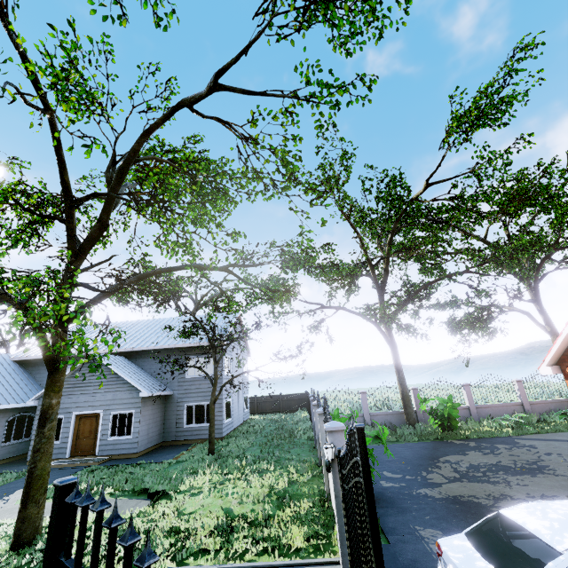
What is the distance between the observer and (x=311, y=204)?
27.5 ft

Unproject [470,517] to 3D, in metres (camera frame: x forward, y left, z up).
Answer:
(7.04, -4.63, -5.79)

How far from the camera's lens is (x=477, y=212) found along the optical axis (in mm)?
15602

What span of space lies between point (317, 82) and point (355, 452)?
7694mm

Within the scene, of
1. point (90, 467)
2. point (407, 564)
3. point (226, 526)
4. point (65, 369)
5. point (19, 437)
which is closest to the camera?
point (407, 564)

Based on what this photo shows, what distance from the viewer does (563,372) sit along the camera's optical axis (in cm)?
888

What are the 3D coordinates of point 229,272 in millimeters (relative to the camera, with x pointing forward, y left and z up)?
(10719, 2060, 452)

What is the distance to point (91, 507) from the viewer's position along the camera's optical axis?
5.72ft

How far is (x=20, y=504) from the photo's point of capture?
24.1 feet

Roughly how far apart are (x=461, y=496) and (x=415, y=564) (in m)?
3.87

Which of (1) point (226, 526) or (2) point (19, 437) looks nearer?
(1) point (226, 526)

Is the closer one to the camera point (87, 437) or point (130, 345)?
point (87, 437)

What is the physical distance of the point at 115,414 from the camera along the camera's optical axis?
51.9 feet

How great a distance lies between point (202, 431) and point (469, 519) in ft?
49.6

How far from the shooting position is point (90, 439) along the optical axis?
1551 cm

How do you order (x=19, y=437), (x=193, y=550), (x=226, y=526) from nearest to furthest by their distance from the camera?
(x=193, y=550)
(x=226, y=526)
(x=19, y=437)

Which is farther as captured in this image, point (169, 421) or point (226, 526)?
point (169, 421)

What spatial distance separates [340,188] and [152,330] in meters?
17.9

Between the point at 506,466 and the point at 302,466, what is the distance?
24.6 ft

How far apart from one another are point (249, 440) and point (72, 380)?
11.0 m

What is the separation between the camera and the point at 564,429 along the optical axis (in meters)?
15.0

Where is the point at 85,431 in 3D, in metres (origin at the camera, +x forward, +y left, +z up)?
(15.66, 10.94, -8.15)

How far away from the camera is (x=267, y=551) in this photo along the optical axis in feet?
20.9
